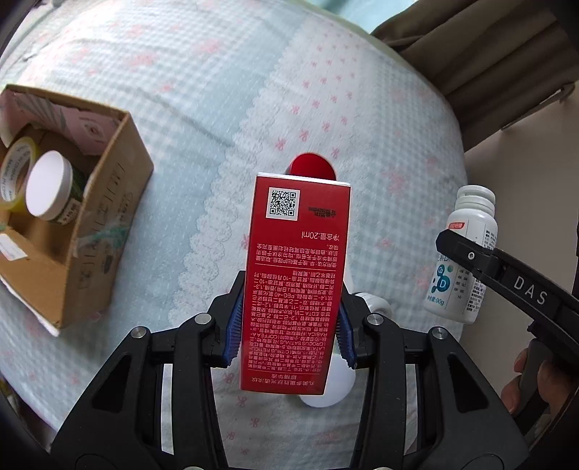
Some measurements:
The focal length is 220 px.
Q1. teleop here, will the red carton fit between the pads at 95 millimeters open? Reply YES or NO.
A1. YES.

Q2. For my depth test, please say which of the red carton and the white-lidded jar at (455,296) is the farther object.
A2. The white-lidded jar.

